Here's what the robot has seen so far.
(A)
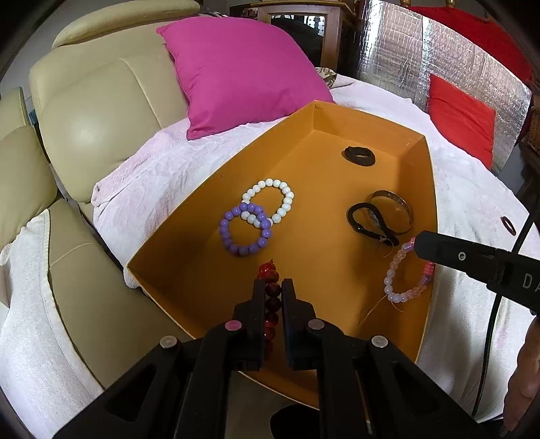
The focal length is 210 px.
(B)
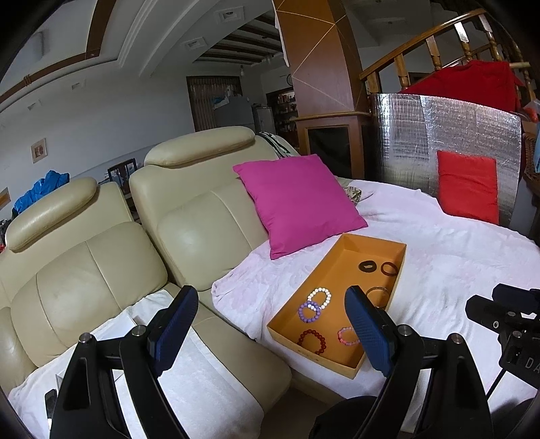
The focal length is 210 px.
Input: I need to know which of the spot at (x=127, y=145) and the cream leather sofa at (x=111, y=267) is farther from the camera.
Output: the spot at (x=127, y=145)
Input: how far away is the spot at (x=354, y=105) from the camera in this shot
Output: about 0.915m
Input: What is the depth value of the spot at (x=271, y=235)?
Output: about 0.678m
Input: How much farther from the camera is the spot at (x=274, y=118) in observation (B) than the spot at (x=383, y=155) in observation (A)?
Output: 4.743m
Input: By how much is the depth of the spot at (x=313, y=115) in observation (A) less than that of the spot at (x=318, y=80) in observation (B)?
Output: 0.618m
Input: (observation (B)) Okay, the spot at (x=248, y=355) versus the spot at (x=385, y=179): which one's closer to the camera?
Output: the spot at (x=248, y=355)
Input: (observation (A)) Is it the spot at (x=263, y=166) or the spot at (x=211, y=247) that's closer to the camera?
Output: the spot at (x=211, y=247)
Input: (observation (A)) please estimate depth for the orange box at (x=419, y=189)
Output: about 0.209m
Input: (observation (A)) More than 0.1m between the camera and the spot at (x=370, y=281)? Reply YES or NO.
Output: YES
